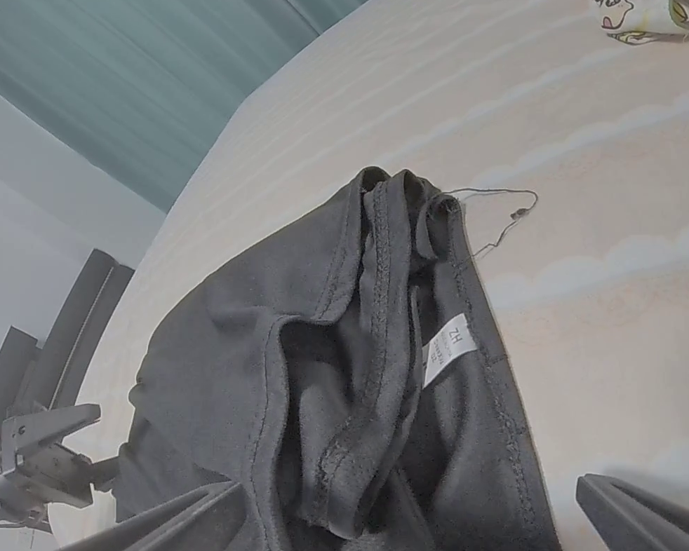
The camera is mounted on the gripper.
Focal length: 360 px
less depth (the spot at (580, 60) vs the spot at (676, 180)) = The spot at (676, 180).
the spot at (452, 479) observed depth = 10.8cm.
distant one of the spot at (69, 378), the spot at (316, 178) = The spot at (69, 378).
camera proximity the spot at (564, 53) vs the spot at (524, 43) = The spot at (564, 53).
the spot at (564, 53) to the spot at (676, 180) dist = 14.9cm.
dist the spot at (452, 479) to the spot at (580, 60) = 25.1cm.
